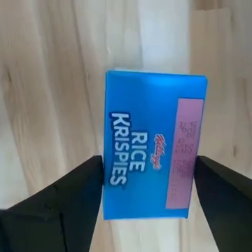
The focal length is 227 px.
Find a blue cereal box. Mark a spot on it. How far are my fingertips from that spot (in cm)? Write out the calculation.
Where the fingertips would meet: pixel (150, 166), depth ≈ 10.9 cm
Blue cereal box: pixel (154, 143), depth ≈ 10.2 cm
Forward = object depth − fingertip depth = 10.2 − 10.9 = -0.7 cm
Right of the fingertips ≈ 0.1 cm
Down from the fingertips ≈ -1.1 cm
Distance = √(forward² + right² + down²) = √((-0.7)² + 0.1² + (-1.1)²) = 1.3 cm
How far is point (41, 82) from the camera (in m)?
0.20
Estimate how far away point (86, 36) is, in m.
0.20
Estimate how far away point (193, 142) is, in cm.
10.4
